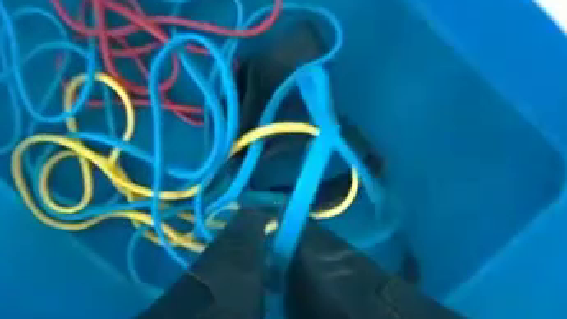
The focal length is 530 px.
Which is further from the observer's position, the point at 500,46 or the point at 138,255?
the point at 138,255

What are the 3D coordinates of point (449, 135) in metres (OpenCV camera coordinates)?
(0.067, -0.010, 0.227)

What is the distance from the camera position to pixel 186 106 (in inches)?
7.98

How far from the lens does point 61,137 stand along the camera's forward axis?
19.9 cm

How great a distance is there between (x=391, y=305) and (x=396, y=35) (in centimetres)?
16.0

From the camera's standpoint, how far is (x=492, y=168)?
0.765 feet

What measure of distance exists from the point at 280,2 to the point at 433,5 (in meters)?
0.058

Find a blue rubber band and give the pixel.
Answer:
(308, 173)

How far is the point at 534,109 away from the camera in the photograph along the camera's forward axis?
0.726ft

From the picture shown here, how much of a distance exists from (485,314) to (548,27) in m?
0.127

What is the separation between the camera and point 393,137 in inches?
8.82

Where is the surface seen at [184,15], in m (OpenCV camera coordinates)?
(-0.038, -0.055, 0.198)

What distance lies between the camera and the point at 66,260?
214 mm

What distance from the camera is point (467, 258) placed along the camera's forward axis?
24.5cm

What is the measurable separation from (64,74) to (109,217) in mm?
63

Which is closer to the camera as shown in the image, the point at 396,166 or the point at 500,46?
the point at 500,46

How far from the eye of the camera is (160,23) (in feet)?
0.644

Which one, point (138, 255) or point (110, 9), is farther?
point (138, 255)
